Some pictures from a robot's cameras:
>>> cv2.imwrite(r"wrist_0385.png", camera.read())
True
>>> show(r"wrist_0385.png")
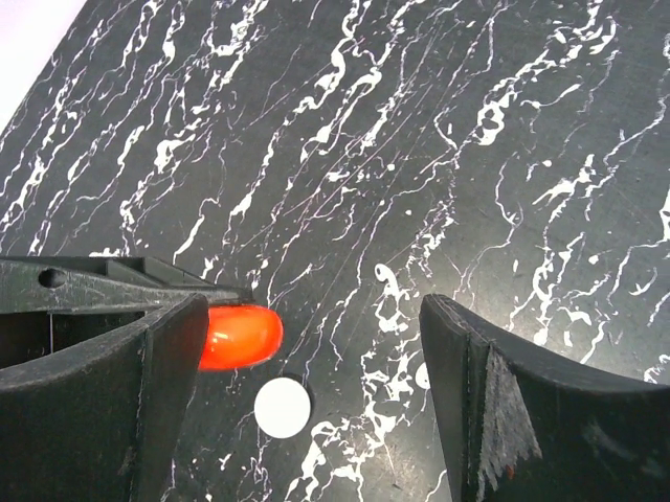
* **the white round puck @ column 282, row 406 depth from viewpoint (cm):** 35.5
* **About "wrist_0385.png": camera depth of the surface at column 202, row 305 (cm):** 14.2
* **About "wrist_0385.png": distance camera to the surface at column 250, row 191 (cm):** 42.7
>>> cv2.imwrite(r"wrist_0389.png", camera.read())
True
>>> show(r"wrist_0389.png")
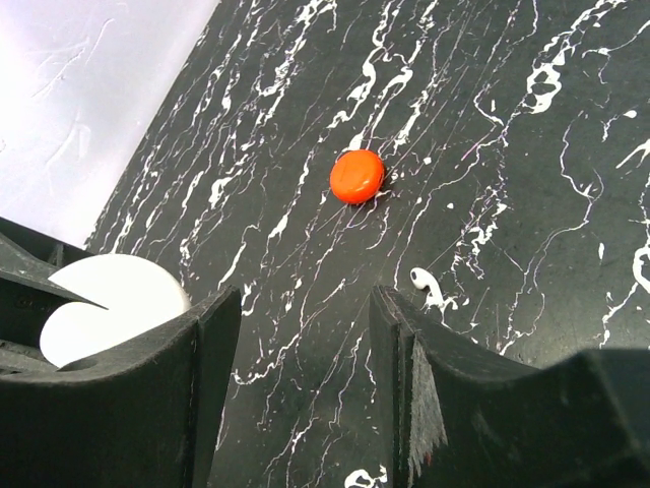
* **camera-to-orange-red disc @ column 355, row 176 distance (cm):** 33.9
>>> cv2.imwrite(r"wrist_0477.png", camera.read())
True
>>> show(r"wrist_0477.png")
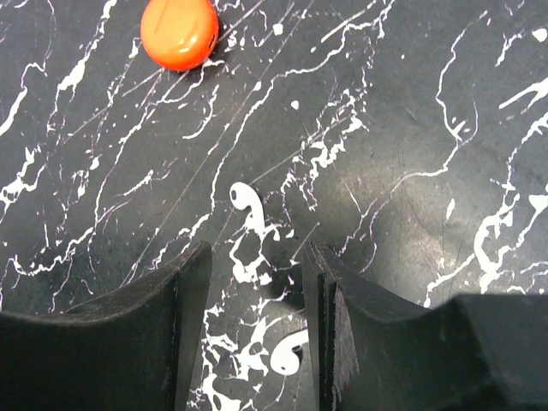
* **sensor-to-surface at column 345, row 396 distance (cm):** 7.7
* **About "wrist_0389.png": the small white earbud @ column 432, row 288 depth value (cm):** 28.5
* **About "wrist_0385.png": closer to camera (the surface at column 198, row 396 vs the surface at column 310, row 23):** surface at column 198, row 396
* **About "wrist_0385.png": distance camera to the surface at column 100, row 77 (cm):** 52.1
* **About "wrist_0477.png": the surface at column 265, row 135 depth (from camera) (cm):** 20.2
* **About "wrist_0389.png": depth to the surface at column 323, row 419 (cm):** 30.1
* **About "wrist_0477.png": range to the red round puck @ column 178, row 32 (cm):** 19.7
